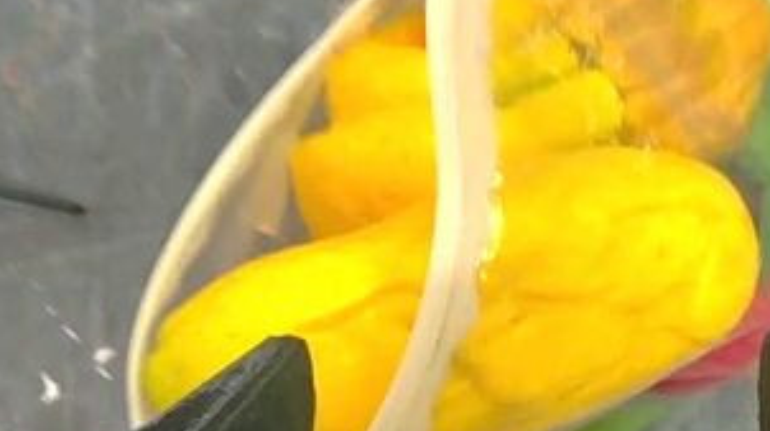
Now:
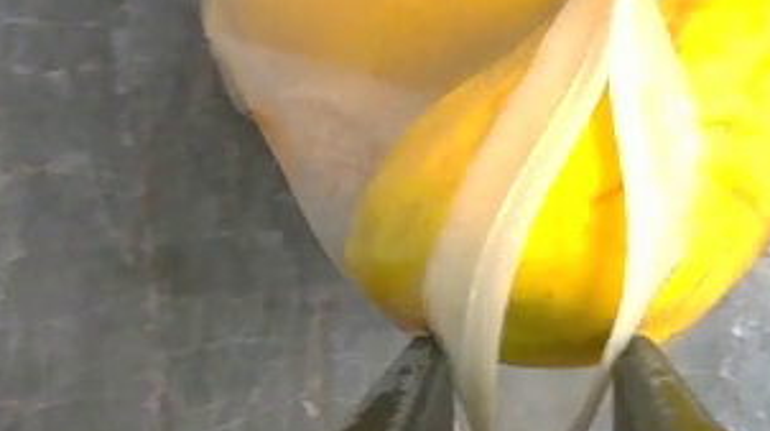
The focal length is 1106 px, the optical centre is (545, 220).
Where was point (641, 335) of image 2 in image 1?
moved
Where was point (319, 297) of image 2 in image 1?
hidden
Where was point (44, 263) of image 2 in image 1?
hidden
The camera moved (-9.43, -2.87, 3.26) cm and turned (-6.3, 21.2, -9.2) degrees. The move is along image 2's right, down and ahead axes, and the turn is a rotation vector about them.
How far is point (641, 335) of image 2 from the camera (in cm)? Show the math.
Same point in image 1: it moved, so can't triangulate
Depth by eye ≈ 13.9 cm
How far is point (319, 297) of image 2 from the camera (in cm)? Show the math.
Same point in image 1: hidden, so can't triangulate
Depth by eye ≈ 33.8 cm
